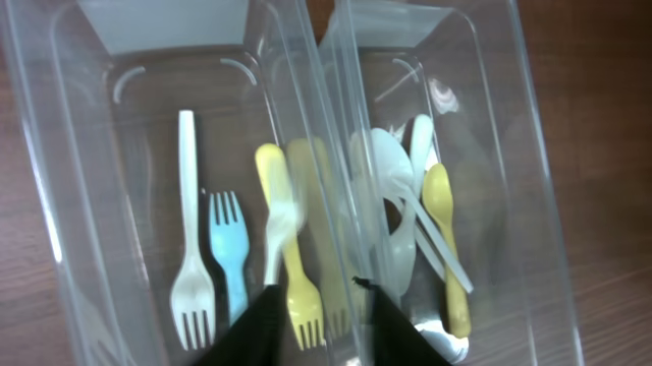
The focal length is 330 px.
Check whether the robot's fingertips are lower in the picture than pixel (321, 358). no
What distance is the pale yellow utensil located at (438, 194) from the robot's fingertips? 8.7 inches
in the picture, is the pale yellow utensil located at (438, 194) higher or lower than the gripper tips higher
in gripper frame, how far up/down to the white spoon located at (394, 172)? down by 1.5 inches
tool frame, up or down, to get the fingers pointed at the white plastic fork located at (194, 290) down
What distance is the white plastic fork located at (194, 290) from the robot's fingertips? 6.4 inches
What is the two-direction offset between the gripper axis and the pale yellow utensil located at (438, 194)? right by 3.9 inches, down by 2.5 inches
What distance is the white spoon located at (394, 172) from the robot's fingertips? 7.5 inches
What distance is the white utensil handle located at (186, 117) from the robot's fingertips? 7.5 inches
